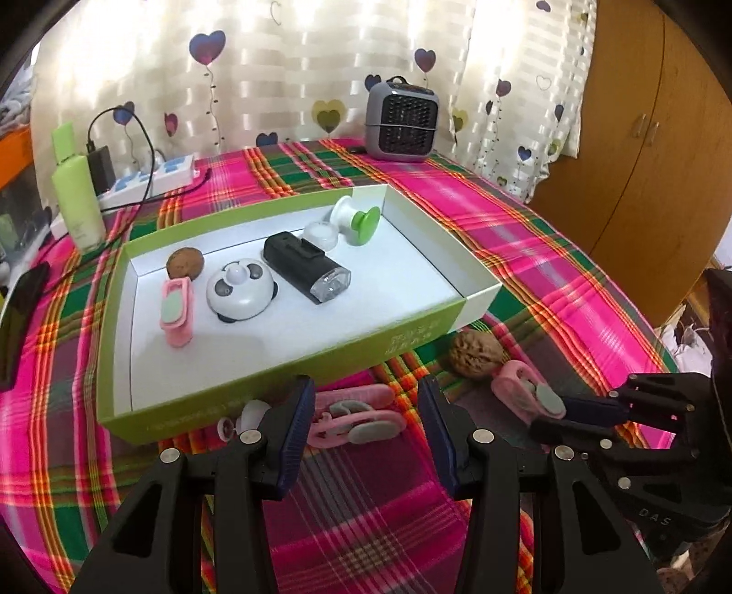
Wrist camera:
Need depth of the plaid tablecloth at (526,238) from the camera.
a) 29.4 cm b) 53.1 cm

a

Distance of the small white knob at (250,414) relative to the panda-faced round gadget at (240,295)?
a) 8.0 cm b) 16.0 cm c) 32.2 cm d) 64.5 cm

a

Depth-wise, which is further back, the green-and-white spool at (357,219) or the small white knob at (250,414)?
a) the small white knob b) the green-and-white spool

b

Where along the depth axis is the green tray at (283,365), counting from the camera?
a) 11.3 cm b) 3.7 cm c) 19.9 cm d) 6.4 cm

a

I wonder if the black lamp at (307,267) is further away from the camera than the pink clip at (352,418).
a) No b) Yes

b

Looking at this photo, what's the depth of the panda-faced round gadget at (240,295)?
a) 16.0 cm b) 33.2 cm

a

